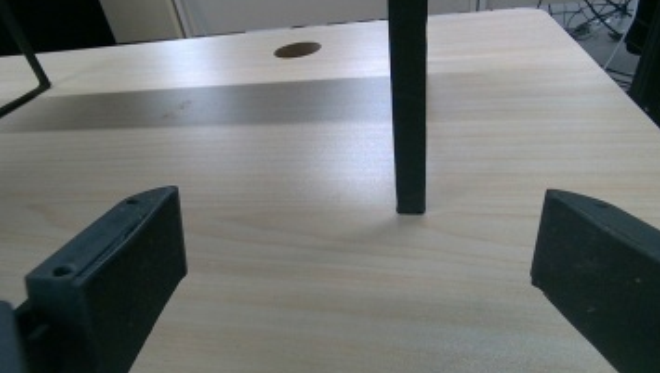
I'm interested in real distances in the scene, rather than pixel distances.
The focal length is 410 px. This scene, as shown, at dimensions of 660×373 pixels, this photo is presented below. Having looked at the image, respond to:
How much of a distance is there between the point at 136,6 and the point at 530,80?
3.977 feet

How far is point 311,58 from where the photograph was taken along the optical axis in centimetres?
26.9

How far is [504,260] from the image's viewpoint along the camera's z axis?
0.114 metres

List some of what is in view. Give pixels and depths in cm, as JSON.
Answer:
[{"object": "shelf leg", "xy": [408, 93], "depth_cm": 10.4}]

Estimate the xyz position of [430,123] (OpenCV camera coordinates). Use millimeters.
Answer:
(44, -28, 180)

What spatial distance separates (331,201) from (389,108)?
7.5 centimetres

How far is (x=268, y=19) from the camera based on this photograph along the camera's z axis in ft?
3.671

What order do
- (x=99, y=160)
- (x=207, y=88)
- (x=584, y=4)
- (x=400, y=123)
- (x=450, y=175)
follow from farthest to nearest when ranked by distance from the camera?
(x=584, y=4)
(x=207, y=88)
(x=99, y=160)
(x=450, y=175)
(x=400, y=123)

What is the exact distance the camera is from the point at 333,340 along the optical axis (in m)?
0.099

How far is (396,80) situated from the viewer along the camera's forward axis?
102mm

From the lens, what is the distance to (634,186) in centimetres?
13.3

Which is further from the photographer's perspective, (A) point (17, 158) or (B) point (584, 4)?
(B) point (584, 4)

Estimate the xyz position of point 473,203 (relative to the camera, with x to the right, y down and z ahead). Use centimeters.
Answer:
(4.7, 0.5, 13.5)

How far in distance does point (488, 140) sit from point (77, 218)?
0.534ft

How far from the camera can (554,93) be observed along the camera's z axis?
0.192 meters

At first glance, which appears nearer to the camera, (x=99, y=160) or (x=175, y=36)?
(x=99, y=160)

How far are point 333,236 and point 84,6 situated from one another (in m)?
1.039

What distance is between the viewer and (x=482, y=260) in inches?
4.50
